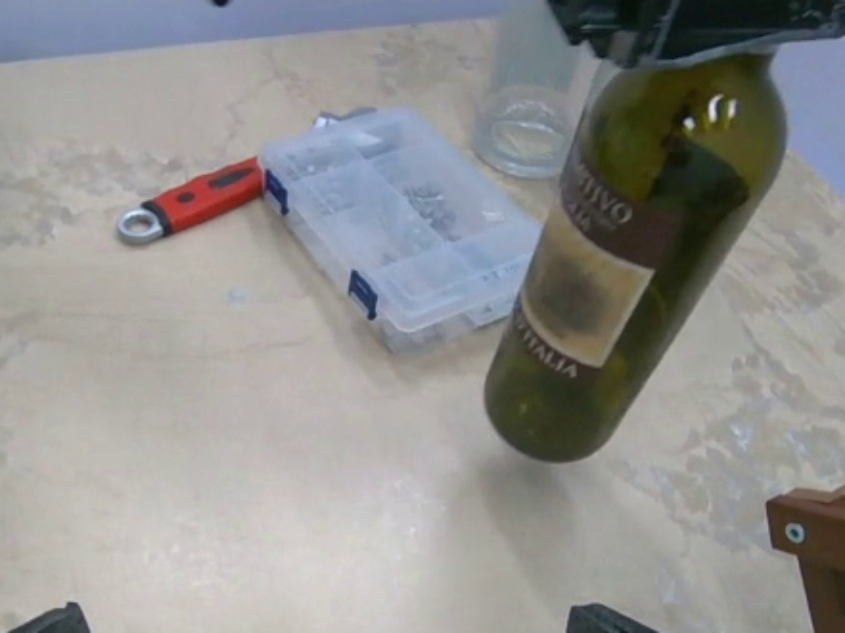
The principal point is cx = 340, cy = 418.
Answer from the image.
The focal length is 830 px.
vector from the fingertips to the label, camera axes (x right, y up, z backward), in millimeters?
[105, 103, -178]
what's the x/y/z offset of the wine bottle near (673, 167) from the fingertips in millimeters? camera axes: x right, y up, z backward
[121, 125, -149]
